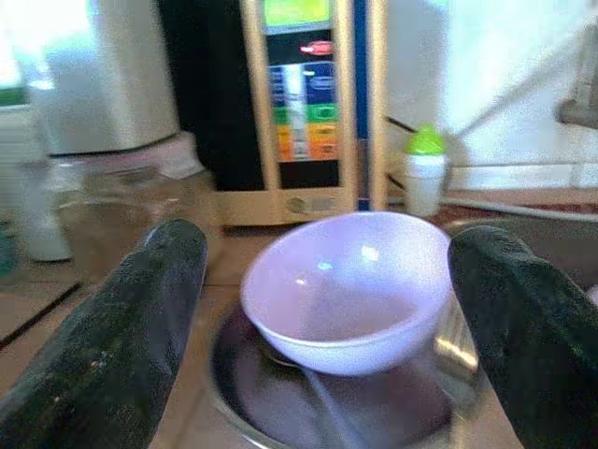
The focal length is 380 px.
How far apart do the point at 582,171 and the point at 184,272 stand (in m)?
0.624

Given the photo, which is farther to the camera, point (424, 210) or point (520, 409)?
point (424, 210)

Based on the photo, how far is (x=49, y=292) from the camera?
37.9 cm

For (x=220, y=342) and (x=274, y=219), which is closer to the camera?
(x=220, y=342)

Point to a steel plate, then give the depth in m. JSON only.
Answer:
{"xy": [272, 392], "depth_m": 0.239}

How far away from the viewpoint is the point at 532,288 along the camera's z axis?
69 millimetres

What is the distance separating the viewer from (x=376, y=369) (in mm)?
212

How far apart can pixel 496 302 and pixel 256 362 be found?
0.208 m

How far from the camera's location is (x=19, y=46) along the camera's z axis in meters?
0.259

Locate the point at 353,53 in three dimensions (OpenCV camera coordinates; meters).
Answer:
(0.048, -0.164, 0.361)

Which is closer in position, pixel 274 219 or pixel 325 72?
pixel 325 72

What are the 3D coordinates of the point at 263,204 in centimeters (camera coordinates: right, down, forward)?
(-4.6, -2.3, 43.1)

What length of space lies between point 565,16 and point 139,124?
518 millimetres

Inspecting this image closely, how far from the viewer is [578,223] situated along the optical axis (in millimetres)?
470

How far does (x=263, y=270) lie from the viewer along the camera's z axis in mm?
278

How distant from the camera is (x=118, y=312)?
0.205 feet

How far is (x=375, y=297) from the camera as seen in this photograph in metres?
0.292

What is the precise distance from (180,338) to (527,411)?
2.73 inches
